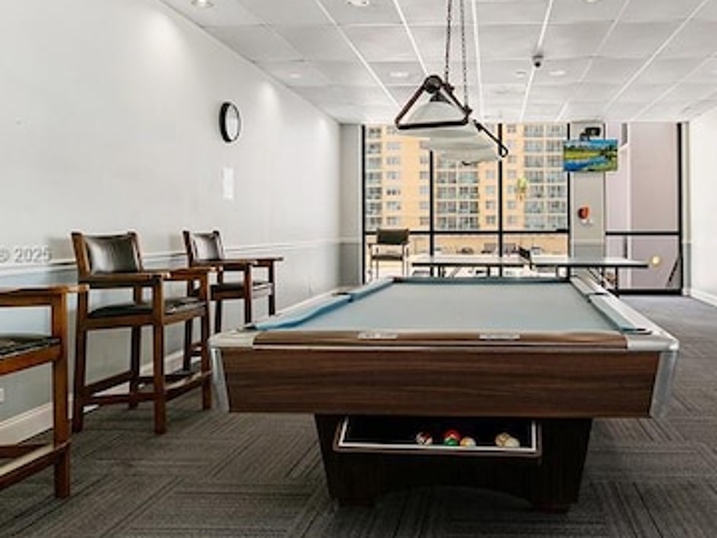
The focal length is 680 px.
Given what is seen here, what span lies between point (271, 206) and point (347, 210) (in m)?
3.54

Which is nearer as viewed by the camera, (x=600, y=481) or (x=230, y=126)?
(x=600, y=481)

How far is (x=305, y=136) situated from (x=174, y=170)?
3.73 m

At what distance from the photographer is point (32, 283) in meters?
3.81

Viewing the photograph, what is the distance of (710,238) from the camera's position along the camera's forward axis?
9.21 metres

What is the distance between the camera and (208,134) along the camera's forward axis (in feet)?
19.3

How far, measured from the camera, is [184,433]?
3864 mm

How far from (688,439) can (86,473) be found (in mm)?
2932

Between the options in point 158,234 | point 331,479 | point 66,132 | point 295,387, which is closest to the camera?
point 295,387

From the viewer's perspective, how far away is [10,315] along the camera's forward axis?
364 cm

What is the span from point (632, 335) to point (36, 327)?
313cm

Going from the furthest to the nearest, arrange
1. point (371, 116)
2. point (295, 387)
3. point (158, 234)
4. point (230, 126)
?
point (371, 116), point (230, 126), point (158, 234), point (295, 387)

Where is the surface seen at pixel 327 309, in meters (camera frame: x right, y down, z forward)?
(-0.12, 0.17, 2.90)

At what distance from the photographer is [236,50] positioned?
6426 mm

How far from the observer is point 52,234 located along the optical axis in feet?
13.1

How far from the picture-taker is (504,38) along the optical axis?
5.76 meters

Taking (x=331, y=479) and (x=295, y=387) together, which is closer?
(x=295, y=387)

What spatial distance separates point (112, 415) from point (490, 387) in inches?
117

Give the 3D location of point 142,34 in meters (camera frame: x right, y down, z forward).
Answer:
(-1.47, -1.62, 4.86)

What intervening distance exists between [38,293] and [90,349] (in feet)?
5.47

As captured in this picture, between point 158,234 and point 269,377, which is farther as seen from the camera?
point 158,234

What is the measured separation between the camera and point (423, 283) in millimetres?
4400

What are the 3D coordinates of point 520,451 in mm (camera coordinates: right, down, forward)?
(551, 614, 2265)
